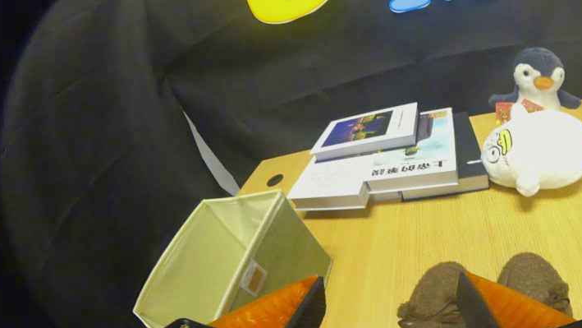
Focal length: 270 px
Input: Is the penguin plush @ <539, 79> farther from the camera than the pale green fabric storage box @ <231, 260>, or is it the other way around?
Output: The pale green fabric storage box, it's more distant.
Input: Relative to the camera, is the white plush toy @ <539, 151> farther off than pixel <416, 177>?
Output: no
Input: What's the difference between how far pixel <372, 184> is and how far pixel <340, 280> is from the camera?
Output: by 2.8 in
Input: Let me check the distance from the pale green fabric storage box @ <231, 260> to the penguin plush @ <539, 79>.
Output: Approximately 26.9 in.
